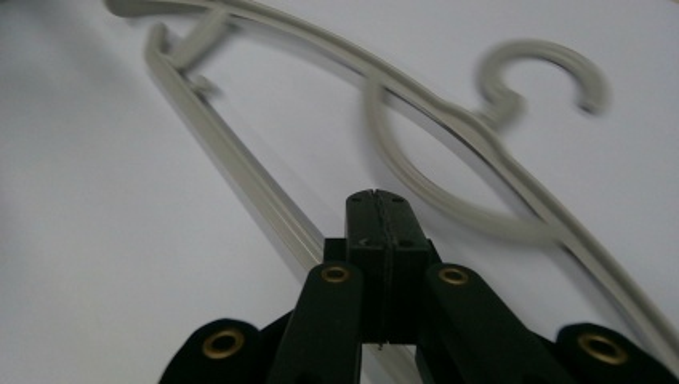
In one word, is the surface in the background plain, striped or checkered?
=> Plain
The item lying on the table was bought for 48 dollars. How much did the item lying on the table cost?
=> It cost 48 dollars.
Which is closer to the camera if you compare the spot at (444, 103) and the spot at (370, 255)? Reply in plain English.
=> Between the spot at (444, 103) and the spot at (370, 255), the one more in the foreground is the spot at (370, 255).
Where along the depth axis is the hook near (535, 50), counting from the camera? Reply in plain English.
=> Looking through the camera, the hook near (535, 50) is about 20.5 cm away.
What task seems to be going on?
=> Reaching for a clothes hanger
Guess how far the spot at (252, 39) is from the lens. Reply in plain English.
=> The scene depth at the spot at (252, 39) is 21.9 cm.
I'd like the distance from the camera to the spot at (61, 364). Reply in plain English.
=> Along the camera's viewing axis, the spot at (61, 364) is 13.6 cm out.
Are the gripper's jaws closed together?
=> Yes, the gripper's jaws are closed together.
